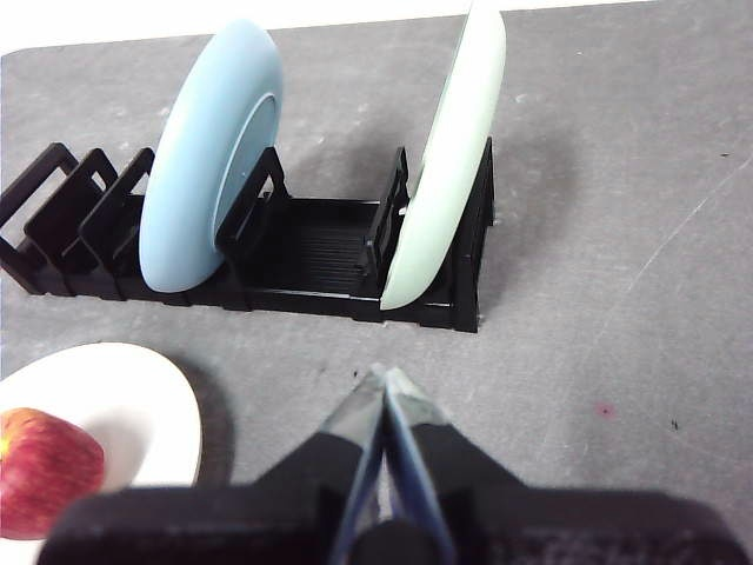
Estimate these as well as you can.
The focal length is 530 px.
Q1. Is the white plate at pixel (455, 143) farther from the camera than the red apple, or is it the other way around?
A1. The red apple, by depth.

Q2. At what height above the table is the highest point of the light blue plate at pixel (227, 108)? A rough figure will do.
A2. Its top is 183 mm up.

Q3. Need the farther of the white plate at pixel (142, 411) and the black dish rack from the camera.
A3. The black dish rack, it's more distant.

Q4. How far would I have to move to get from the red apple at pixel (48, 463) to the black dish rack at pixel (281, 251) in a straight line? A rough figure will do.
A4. ~222 mm

